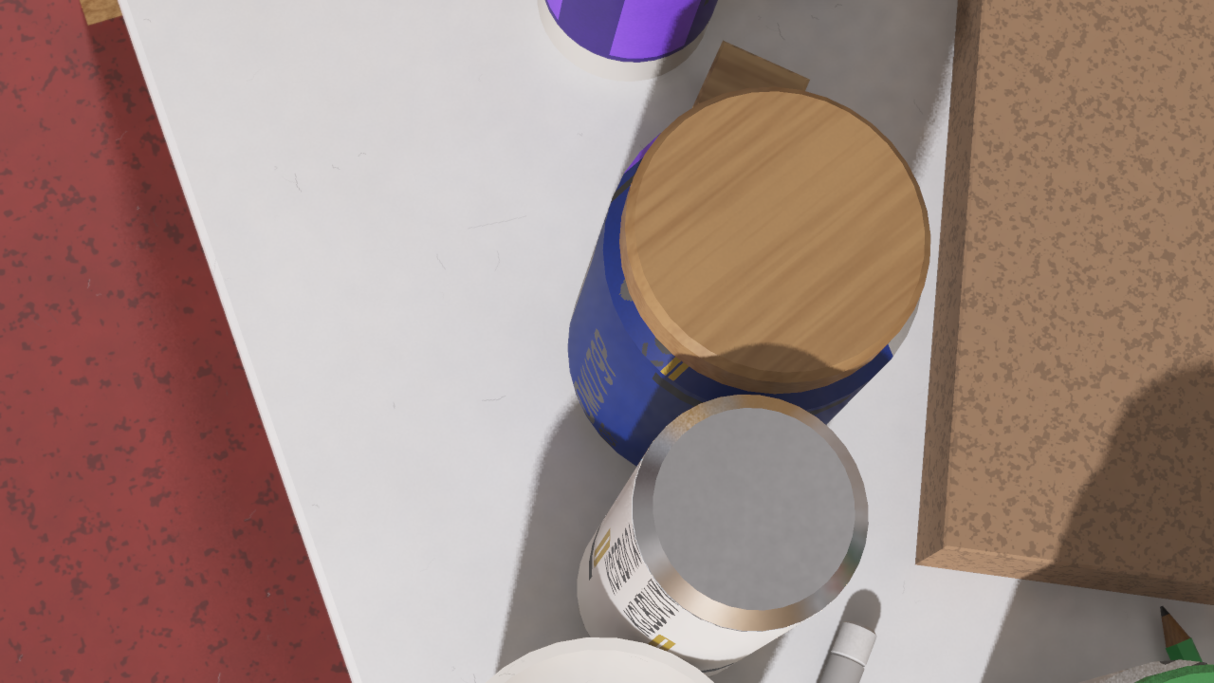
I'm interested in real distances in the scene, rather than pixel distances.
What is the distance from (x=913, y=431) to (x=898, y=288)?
0.409ft

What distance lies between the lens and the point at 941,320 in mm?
589

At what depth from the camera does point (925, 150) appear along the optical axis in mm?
614

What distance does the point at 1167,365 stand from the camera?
0.571 m

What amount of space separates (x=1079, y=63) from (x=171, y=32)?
26.8 cm

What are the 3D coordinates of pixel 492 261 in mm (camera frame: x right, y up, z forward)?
(-33, 23, 589)

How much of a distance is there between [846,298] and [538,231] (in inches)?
5.72

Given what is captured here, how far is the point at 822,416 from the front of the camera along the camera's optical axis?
19.93 inches

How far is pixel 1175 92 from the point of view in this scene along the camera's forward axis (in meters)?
0.594

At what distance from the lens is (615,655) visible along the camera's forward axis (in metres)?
0.492

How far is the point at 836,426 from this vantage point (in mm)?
588

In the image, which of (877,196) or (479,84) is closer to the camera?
(877,196)

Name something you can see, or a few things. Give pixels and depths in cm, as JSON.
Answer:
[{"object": "jar", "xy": [748, 266], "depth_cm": 47.1}]

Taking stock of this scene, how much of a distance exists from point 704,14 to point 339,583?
7.58 inches

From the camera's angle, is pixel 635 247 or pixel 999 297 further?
pixel 999 297

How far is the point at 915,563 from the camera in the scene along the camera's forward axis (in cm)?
57.8

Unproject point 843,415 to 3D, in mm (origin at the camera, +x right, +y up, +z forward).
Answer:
(69, -22, 589)

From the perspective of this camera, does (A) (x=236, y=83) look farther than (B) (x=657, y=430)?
Yes
